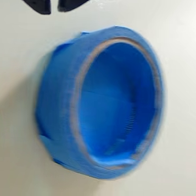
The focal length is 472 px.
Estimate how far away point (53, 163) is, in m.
0.18
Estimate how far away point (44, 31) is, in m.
0.17
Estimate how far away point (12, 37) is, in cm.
16.4
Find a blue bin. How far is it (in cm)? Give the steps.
Pixel: (102, 102)
Edges: (79, 173), (122, 27)
Span in pixels = √((122 - 79)² + (173 - 27)²) = 152 px
Physical span ≈ 5.9 cm
Distance = focal length × physical span / span in pixels = 472 × 5.9 / 152 = 18.3 cm
